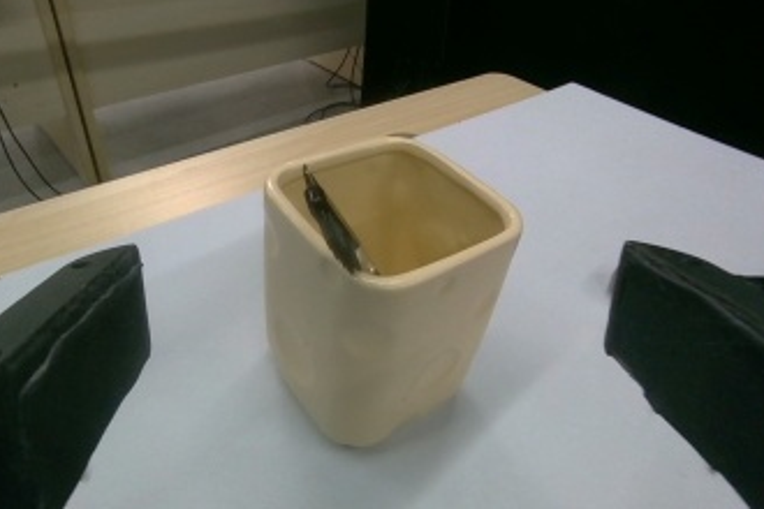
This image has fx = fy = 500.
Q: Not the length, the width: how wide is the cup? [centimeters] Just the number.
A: 9.4
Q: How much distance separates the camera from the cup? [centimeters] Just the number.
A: 15.9
